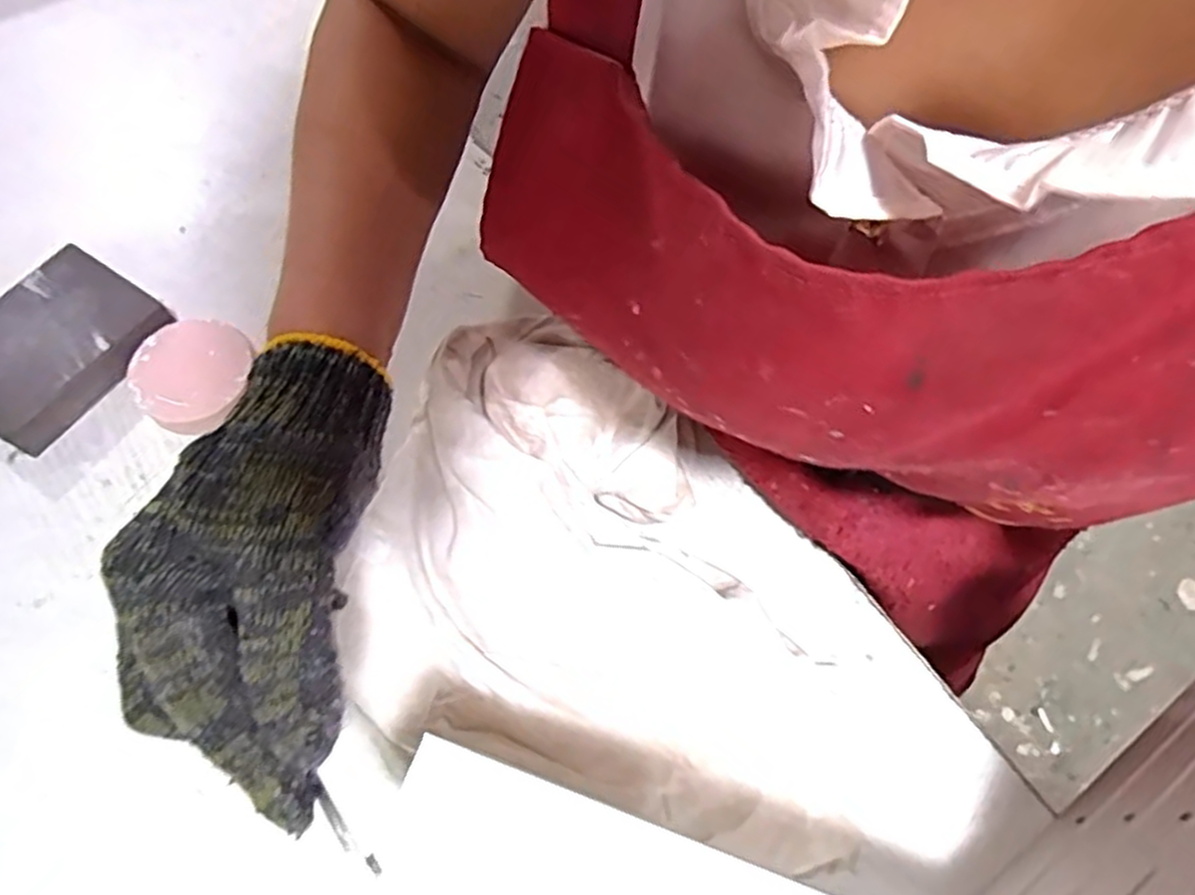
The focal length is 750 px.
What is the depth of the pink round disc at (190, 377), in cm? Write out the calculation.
Endpoints: (126, 371), (250, 371)
Physical size ≈ 6.7 cm
Size in pixels = 250 − 126 = 124 px
Depth = focal length × physical size ÷ size in pixels = 750 × 6.7 ÷ 124 = 40.5 cm
